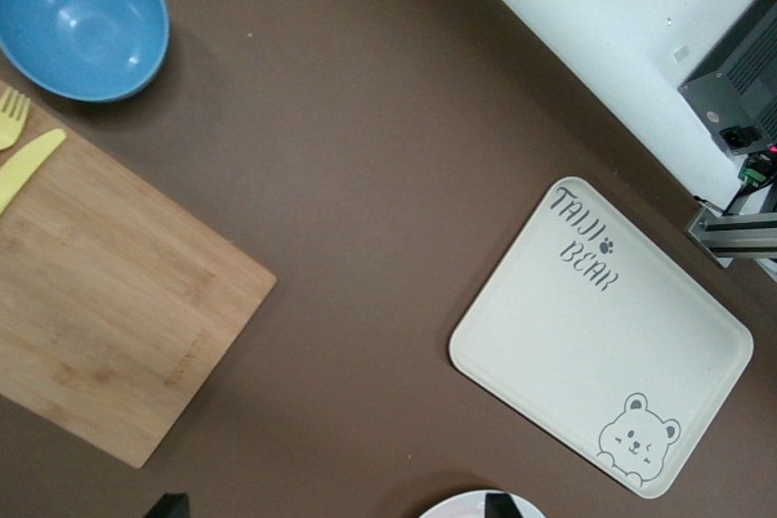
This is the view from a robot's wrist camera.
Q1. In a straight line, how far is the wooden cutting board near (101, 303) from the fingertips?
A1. approx. 0.398 m

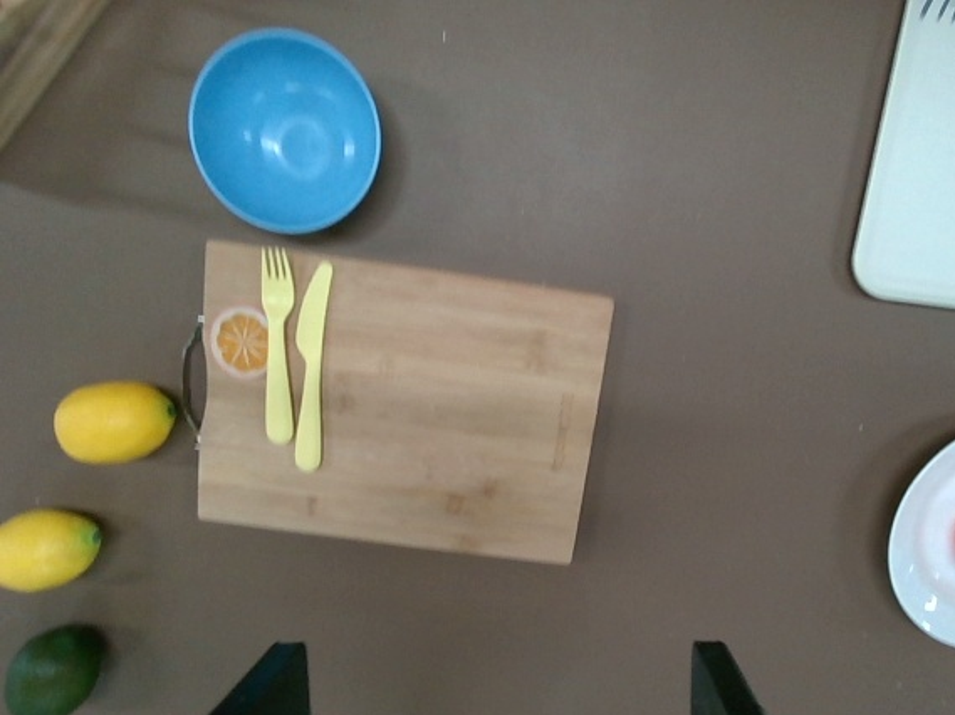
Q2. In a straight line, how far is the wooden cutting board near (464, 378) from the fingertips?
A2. approx. 0.391 m

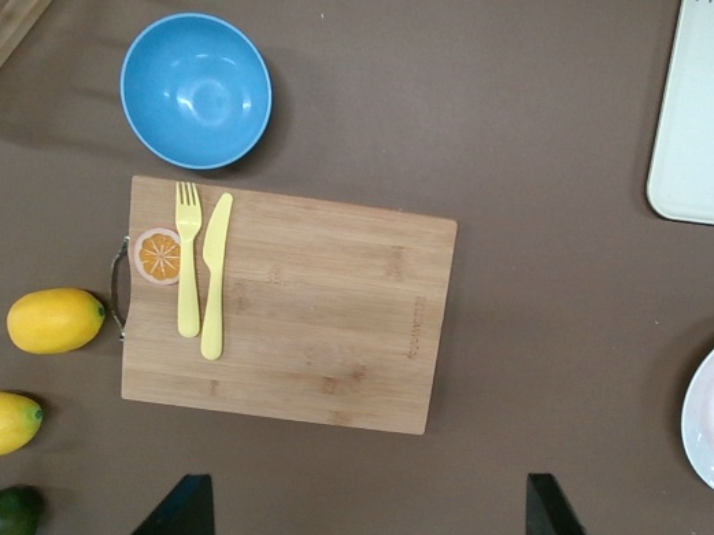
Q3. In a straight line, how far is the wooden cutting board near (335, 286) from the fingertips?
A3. approx. 0.396 m

